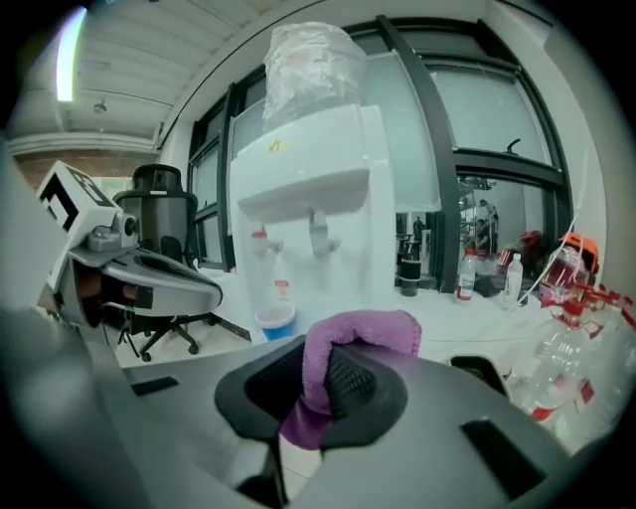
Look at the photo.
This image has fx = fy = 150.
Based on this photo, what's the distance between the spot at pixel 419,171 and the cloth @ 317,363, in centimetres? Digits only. 91.8
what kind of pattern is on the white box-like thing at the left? it has a black and white blocky square marker pattern.
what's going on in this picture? a gripper is holding a purple cloth in front of a white water dispenser, with plastic bottles off to the right and large dark-framed windows behind.
